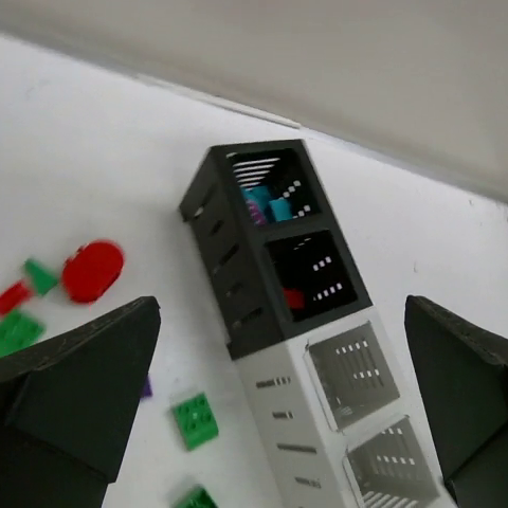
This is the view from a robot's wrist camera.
Which way would you flick the green studded lego at (x=194, y=417), left or right from the camera's view, to widen its gap to the small red lego at (x=18, y=293)?
right
If the arm slides the small red lego at (x=18, y=293) to the right in the image, does that move it toward or away from the green studded lego at (x=194, y=417)?
toward
